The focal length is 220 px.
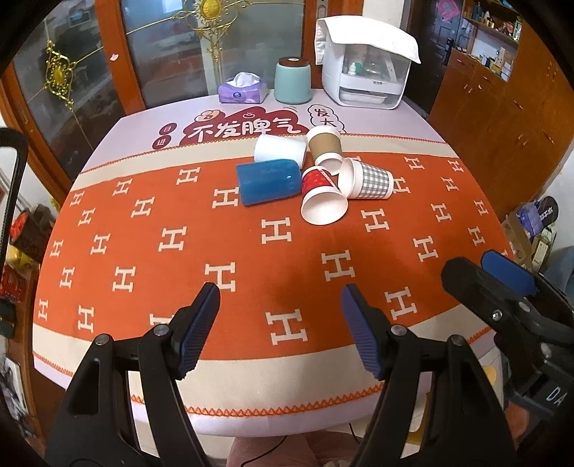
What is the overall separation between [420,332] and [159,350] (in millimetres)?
348

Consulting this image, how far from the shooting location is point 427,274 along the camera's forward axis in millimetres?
316

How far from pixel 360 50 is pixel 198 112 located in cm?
54.0

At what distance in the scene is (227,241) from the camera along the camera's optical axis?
13.74 inches

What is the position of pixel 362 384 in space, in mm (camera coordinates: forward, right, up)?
(230, 110, -213)

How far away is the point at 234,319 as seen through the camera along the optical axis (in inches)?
11.11

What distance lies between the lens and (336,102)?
0.639m

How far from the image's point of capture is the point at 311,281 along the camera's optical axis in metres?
0.314

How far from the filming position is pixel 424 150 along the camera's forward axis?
1.679 feet

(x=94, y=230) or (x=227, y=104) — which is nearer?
(x=94, y=230)

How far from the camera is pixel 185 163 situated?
1.496 ft

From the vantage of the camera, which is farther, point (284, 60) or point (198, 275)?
point (284, 60)

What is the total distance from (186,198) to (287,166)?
0.203 m

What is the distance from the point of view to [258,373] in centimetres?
24.3

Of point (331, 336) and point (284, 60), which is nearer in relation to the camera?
point (331, 336)

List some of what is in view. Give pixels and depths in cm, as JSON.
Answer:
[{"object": "teal canister", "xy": [292, 81], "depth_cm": 54.5}, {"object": "table", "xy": [161, 251], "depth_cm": 33.7}, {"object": "blue plastic cup", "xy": [267, 181], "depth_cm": 35.3}, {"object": "purple tissue pack", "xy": [242, 89], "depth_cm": 57.9}, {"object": "brown paper cup", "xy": [324, 145], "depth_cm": 39.8}, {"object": "white cup", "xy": [280, 149], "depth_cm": 39.5}]

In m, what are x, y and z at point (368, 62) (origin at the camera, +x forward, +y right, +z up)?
(0.501, 0.266, 0.510)

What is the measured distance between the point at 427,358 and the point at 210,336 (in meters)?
0.277
